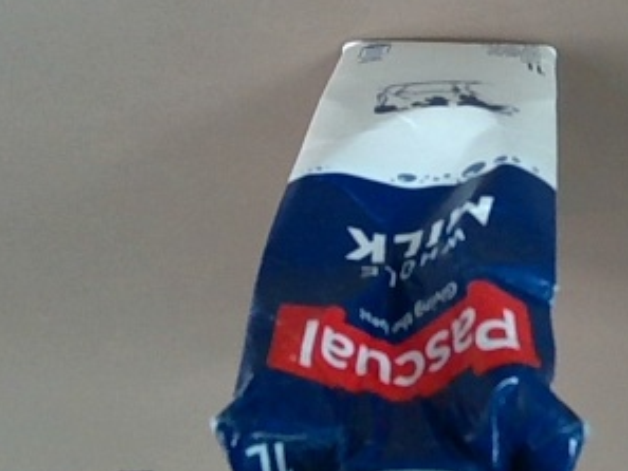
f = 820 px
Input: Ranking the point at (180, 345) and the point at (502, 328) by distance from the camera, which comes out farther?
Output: The point at (180, 345)
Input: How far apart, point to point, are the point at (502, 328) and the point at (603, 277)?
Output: About 195 millimetres
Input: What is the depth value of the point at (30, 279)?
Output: About 379 millimetres
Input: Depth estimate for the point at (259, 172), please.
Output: About 325 millimetres
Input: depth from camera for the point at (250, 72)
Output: About 304 millimetres
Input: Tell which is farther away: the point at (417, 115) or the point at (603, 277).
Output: The point at (603, 277)
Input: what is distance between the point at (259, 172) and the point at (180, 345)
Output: About 99 millimetres
